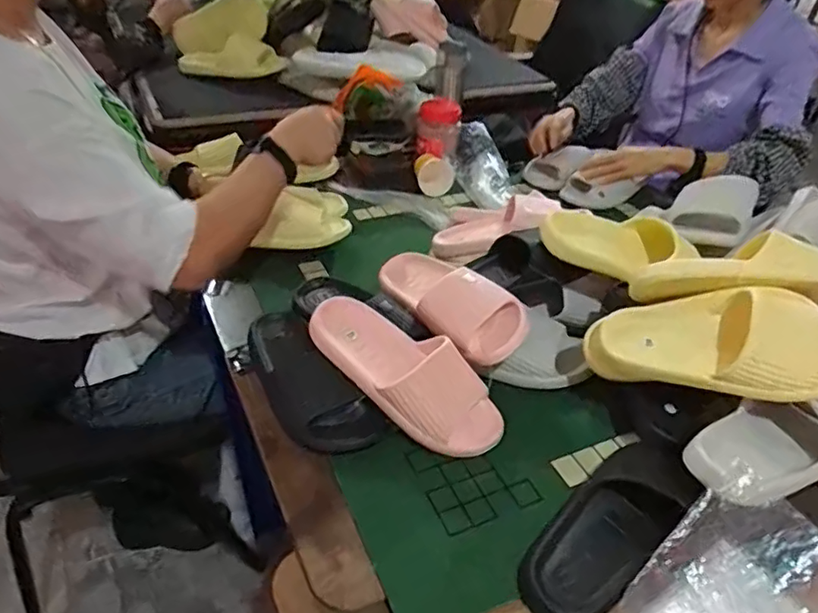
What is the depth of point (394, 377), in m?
0.633
